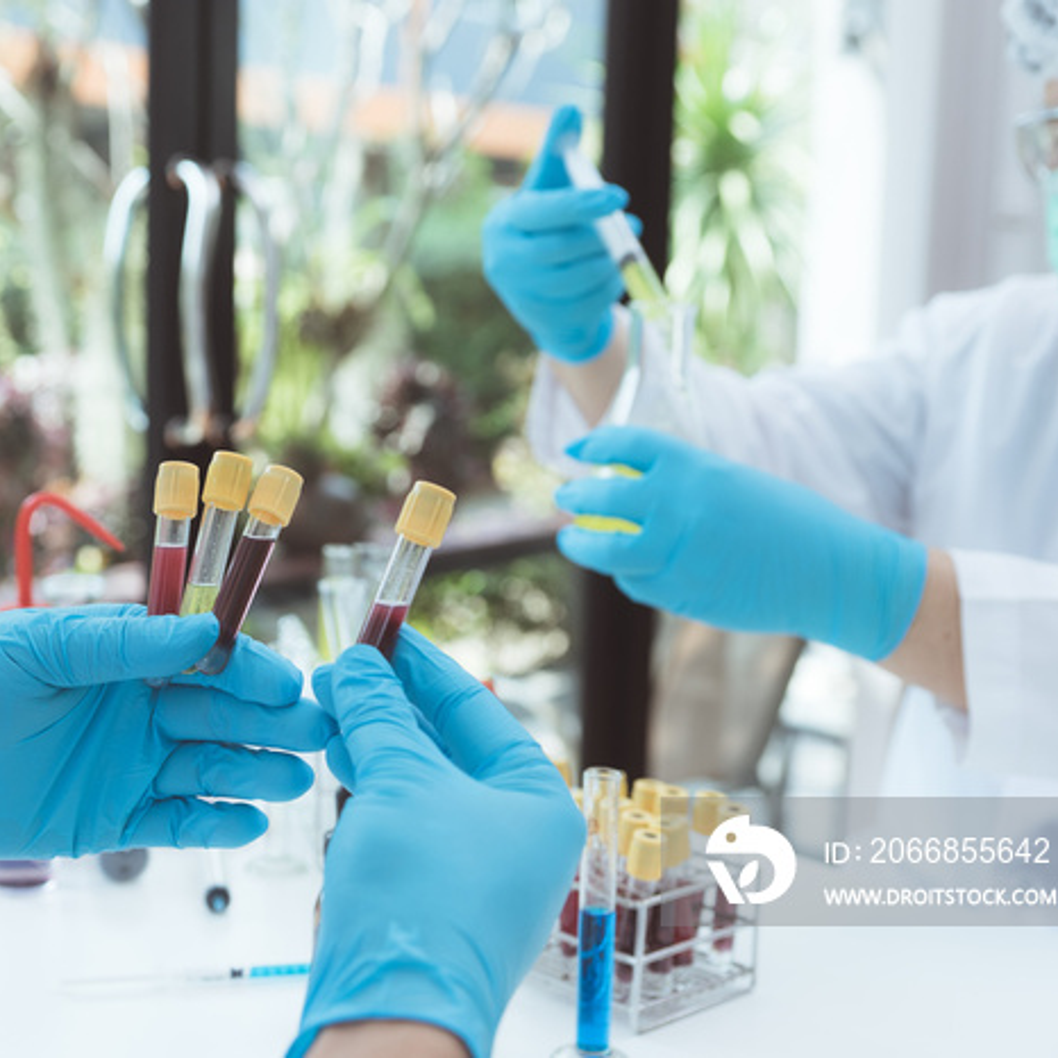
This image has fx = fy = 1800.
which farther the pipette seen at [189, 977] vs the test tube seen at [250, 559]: the pipette
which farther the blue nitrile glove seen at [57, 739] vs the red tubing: the red tubing
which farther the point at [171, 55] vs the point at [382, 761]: the point at [171, 55]
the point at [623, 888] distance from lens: 0.749 meters
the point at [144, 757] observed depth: 0.709 meters
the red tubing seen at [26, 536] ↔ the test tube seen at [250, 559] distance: 0.260 meters
